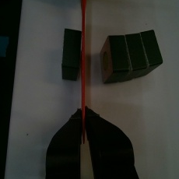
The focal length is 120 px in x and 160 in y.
Prompt: please estimate depth for the single block at <71, 54>
Response: 4.7 inches

Prompt: For my lab report, what is the width of the single block at <71, 54>?
Response: 0.7 inches

